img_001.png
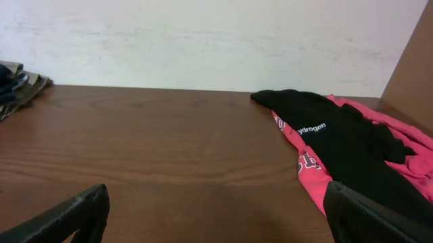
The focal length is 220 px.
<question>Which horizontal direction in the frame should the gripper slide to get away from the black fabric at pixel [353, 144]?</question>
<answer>left</answer>
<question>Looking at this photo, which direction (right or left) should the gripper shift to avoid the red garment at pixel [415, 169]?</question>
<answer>left</answer>
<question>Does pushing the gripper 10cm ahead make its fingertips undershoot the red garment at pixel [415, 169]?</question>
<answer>yes</answer>
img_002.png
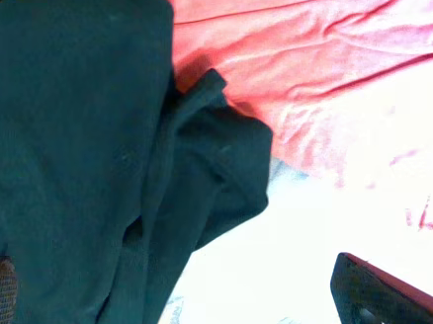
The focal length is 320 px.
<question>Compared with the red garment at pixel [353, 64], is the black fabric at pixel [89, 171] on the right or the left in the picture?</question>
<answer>left</answer>
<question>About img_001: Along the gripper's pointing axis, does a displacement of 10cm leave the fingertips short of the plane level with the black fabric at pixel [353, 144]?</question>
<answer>yes</answer>
